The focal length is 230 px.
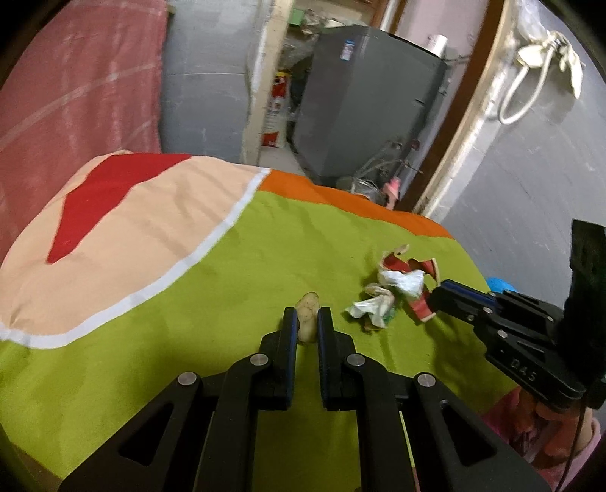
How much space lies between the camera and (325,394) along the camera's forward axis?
6.4 centimetres

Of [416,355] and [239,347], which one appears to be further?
[416,355]

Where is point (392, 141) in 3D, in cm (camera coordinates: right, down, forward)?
(42.4, -54.8, 96.9)

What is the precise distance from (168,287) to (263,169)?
0.526ft

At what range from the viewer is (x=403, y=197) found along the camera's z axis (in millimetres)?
966

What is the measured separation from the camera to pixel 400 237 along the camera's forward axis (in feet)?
0.76

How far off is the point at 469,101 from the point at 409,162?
42.5 centimetres

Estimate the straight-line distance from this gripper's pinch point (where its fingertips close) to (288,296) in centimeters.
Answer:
2.0

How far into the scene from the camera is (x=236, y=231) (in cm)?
16.0

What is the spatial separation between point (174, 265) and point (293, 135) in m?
1.41

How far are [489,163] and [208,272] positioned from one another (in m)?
0.99

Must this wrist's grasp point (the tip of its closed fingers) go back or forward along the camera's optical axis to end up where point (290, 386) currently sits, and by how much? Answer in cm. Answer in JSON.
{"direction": "back", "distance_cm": 6.2}

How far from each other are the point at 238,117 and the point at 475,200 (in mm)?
884

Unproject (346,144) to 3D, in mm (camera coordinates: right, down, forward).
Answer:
(189, -497, 953)

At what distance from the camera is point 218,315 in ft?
0.39

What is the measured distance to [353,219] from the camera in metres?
0.22

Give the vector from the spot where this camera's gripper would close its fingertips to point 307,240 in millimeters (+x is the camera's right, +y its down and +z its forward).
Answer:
(3, -46, 49)

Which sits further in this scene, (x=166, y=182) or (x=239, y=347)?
(x=166, y=182)

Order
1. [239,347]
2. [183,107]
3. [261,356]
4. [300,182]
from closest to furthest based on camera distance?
[261,356] < [239,347] < [300,182] < [183,107]

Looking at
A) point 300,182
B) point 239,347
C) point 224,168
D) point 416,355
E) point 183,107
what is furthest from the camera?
point 183,107

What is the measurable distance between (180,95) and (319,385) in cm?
56.9

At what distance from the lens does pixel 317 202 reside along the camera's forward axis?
211 mm

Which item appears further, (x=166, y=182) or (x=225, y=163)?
(x=225, y=163)

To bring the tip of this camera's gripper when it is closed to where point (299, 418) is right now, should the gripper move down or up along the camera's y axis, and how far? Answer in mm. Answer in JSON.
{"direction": "down", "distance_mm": 46}

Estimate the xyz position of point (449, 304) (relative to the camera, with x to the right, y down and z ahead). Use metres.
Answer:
(0.105, 0.036, 0.143)

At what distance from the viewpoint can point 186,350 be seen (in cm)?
9.6

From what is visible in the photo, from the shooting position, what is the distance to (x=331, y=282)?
16.4 centimetres
